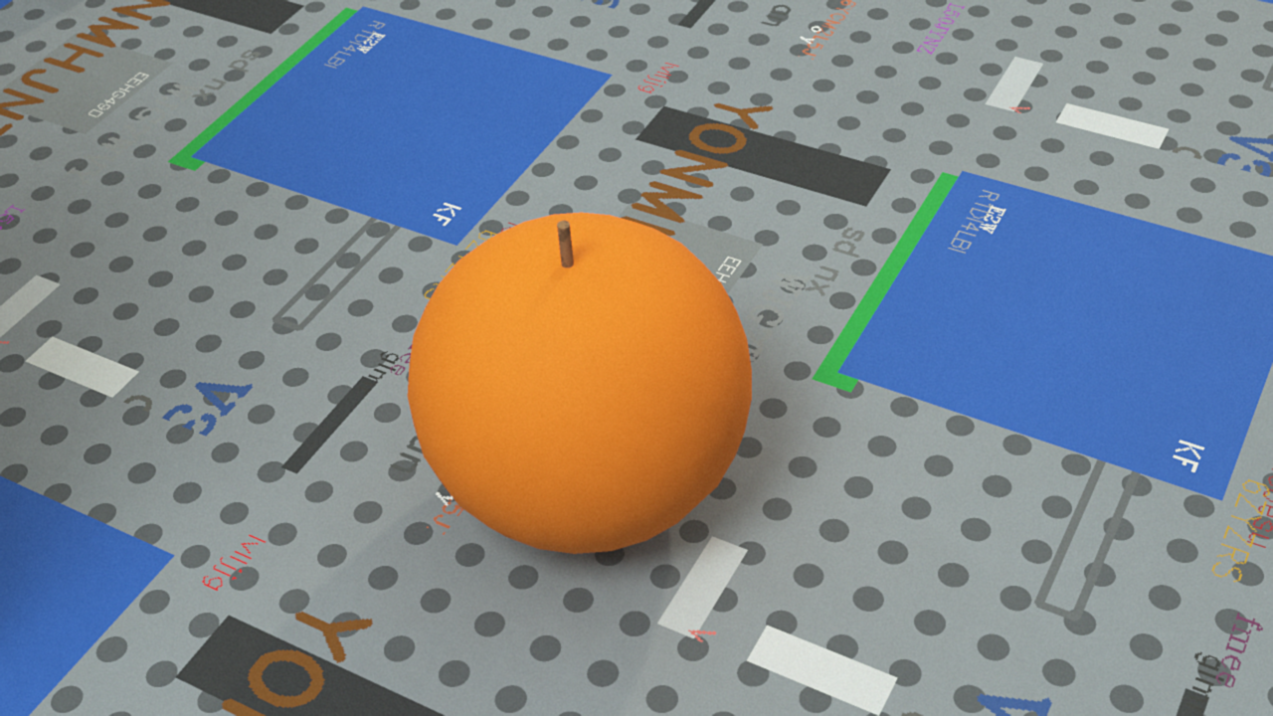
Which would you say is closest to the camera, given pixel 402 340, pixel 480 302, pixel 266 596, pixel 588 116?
pixel 480 302

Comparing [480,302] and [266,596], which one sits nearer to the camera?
[480,302]

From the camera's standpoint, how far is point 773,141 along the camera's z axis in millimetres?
446

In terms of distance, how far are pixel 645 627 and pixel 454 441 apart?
0.191ft

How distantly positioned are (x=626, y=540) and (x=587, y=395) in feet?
0.125

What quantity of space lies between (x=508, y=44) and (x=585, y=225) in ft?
0.588

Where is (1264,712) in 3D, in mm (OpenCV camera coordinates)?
(123, 69, 310)

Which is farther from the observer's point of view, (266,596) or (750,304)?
(750,304)

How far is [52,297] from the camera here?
41.5cm

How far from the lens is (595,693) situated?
1.054 ft

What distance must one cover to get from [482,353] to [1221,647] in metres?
0.160

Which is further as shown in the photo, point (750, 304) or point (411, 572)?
point (750, 304)

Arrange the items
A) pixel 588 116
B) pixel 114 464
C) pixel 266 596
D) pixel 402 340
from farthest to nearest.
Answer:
pixel 588 116
pixel 402 340
pixel 114 464
pixel 266 596

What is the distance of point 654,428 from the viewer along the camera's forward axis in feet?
1.002

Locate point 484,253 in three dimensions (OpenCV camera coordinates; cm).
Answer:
(-3.1, -2.1, 32.4)

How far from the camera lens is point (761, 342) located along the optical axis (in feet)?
1.279

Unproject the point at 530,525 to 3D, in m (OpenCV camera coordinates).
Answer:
(-0.021, 0.033, 0.316)

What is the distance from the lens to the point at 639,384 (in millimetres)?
303

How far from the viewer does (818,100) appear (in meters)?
0.459

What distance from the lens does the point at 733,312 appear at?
1.077 ft

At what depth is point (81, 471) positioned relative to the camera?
371 mm

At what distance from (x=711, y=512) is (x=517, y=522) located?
0.178ft
